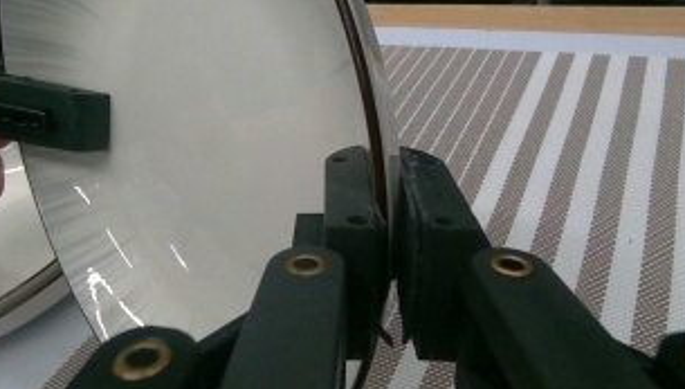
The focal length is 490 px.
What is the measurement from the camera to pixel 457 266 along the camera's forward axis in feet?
0.246

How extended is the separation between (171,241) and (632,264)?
0.190 meters

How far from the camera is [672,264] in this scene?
20.6 centimetres

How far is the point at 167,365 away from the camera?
54 millimetres

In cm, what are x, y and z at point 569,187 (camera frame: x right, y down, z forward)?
(11.6, -0.4, 24.9)

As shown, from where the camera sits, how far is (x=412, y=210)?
0.083 m

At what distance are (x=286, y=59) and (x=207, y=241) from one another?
7.3 cm

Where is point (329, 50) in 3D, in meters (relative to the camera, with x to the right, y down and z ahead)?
(-0.003, -0.035, 0.117)

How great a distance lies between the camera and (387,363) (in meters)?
0.201

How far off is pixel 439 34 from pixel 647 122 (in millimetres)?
189

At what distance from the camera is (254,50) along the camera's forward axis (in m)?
0.140

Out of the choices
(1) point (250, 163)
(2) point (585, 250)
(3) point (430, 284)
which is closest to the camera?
(3) point (430, 284)

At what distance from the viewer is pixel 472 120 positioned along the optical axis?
308 mm

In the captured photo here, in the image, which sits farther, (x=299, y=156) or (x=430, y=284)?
(x=299, y=156)

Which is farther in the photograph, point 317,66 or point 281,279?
point 317,66

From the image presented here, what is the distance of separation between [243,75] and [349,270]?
0.092m

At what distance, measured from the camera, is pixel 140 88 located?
17.9 cm

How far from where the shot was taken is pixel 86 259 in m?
0.187

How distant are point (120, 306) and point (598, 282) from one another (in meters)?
0.192

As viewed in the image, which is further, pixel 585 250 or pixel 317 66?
pixel 585 250

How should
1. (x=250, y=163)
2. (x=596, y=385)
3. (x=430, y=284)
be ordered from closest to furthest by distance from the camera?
1. (x=596, y=385)
2. (x=430, y=284)
3. (x=250, y=163)

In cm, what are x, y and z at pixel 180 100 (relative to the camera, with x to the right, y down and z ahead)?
(-5.7, -3.3, 16.9)

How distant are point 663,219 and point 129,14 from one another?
0.241 metres
